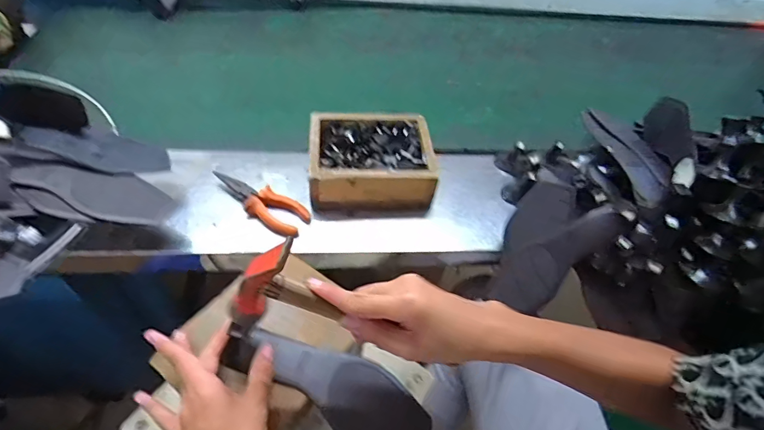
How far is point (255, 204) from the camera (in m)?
0.590
